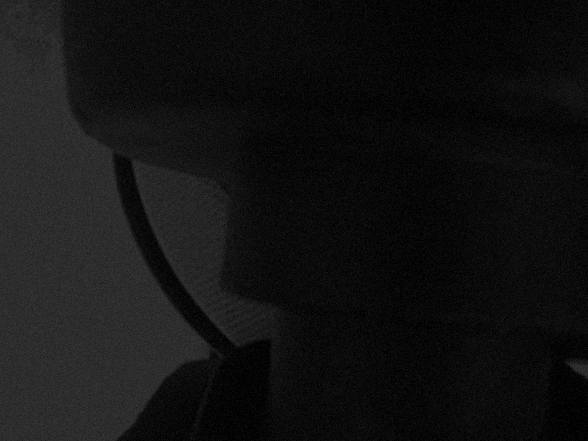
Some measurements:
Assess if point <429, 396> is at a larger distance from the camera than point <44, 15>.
No

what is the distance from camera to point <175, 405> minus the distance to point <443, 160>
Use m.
Around 0.021 m

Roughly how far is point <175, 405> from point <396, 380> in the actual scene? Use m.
Around 0.029 m

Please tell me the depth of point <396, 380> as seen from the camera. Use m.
Around 0.063 m

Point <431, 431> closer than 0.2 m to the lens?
Yes

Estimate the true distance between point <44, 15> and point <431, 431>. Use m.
Around 0.219 m

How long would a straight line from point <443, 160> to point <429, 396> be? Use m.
Around 0.021 m

